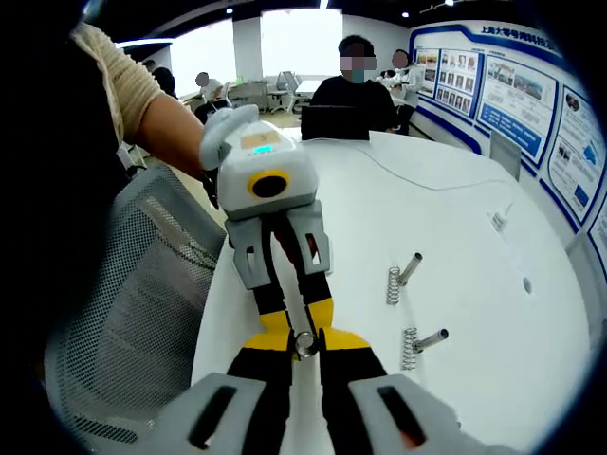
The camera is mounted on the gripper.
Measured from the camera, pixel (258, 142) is 4.6 in away.
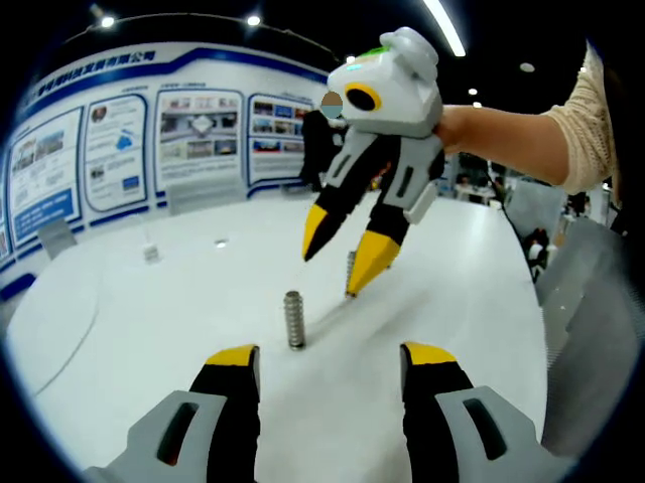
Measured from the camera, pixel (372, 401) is 4.8 in away.
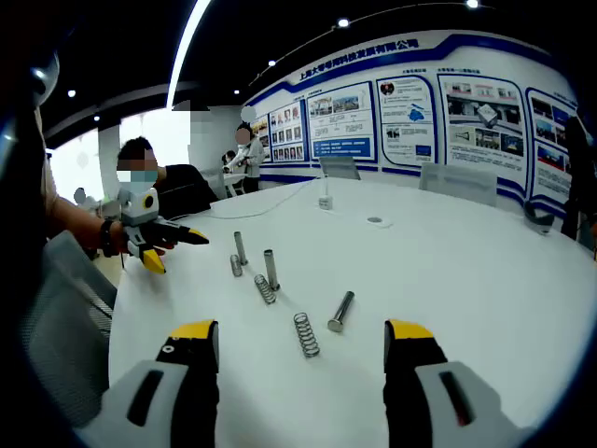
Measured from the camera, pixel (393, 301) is 8.5 in away.
